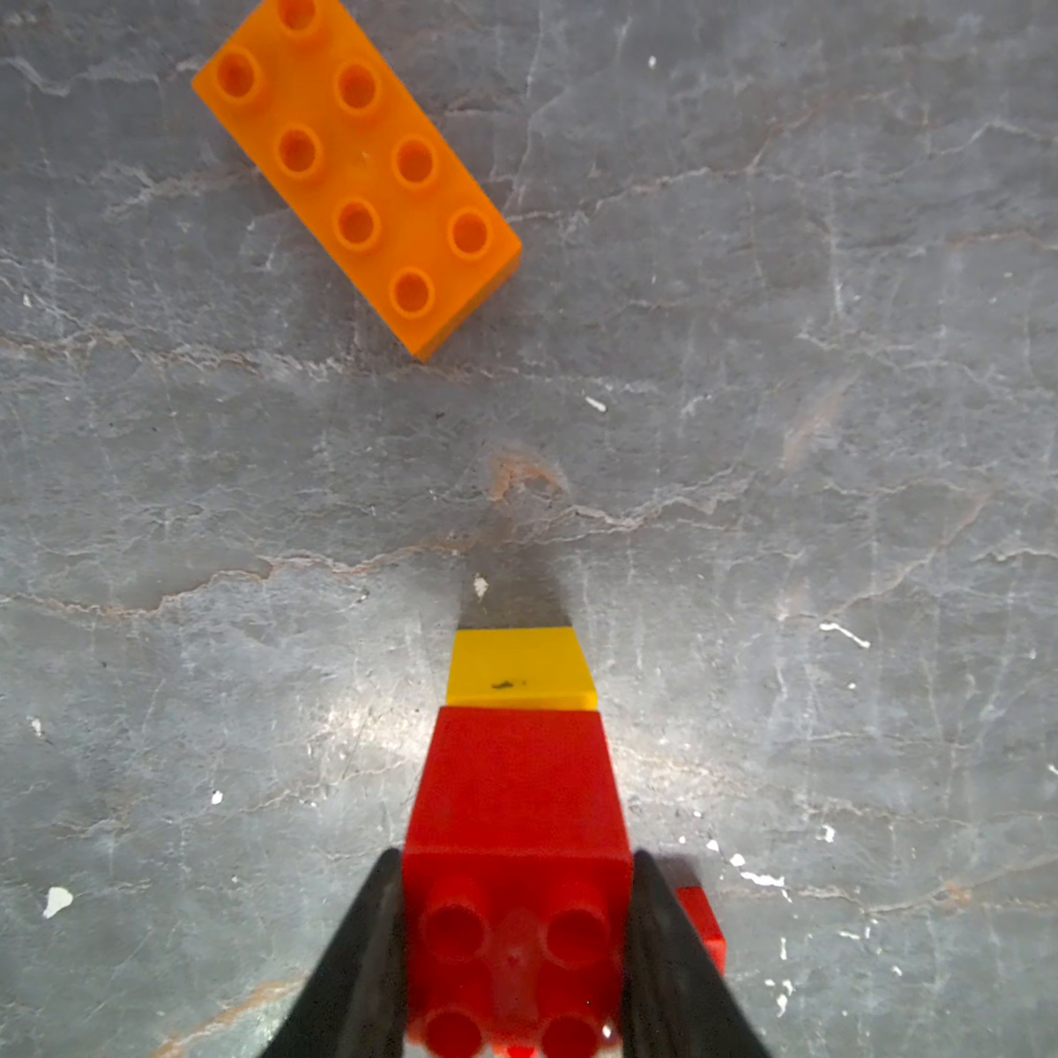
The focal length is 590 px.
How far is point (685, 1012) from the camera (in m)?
0.06
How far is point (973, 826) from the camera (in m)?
0.18
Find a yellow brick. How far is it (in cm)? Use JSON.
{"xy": [513, 666], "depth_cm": 13.4}
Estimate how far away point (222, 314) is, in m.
0.14
